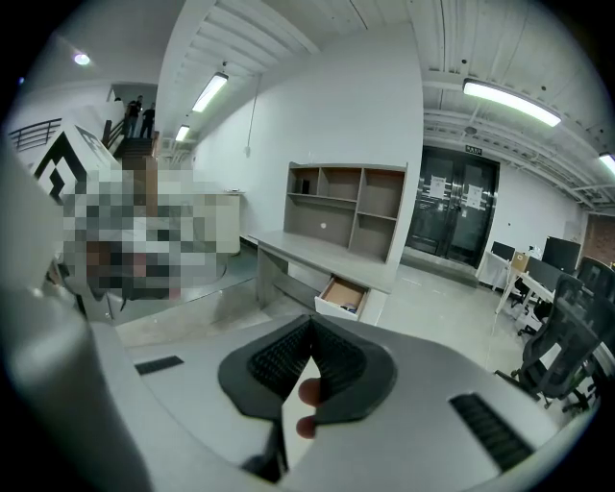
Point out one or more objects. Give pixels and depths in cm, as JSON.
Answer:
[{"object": "drawer", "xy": [345, 297], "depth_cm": 68.4}]

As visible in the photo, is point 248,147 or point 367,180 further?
point 248,147

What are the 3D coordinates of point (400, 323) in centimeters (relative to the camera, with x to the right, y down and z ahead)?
(89.7, 80.0, 122.7)

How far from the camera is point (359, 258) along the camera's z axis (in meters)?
0.846

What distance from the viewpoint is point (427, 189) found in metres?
2.570

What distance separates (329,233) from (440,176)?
10.389 feet

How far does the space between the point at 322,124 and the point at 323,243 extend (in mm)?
984

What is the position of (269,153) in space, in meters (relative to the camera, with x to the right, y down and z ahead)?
(-0.455, -0.990, 1.397)

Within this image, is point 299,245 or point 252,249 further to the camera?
point 252,249

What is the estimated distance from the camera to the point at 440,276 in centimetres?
228.0

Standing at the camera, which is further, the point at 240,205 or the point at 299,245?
the point at 240,205

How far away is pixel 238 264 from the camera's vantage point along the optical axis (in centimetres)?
144.4

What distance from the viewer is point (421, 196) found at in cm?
268.0

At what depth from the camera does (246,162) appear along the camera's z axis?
1.669m

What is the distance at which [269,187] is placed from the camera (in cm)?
147.6

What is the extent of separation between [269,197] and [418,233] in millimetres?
3204

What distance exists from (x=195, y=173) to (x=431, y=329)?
5701 millimetres

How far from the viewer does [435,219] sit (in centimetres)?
256.9
